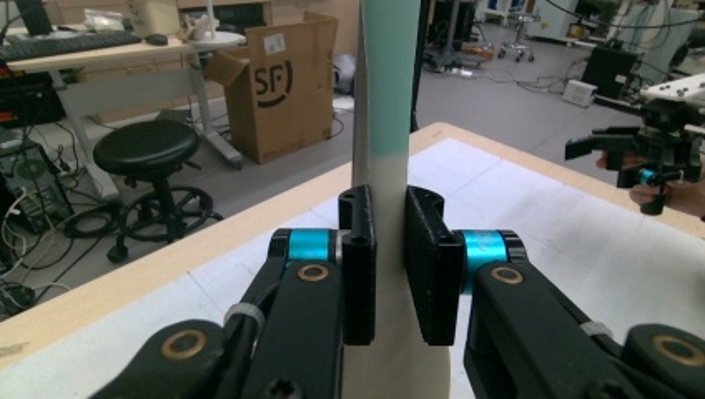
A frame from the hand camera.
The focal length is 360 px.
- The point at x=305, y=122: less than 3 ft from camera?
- No
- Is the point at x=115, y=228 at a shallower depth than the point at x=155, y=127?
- No
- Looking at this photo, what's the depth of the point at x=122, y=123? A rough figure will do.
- 6 ft
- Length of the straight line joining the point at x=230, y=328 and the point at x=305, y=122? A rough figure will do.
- 7 ft
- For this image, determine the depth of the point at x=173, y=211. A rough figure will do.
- 4 ft
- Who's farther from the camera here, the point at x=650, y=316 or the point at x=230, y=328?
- The point at x=650, y=316
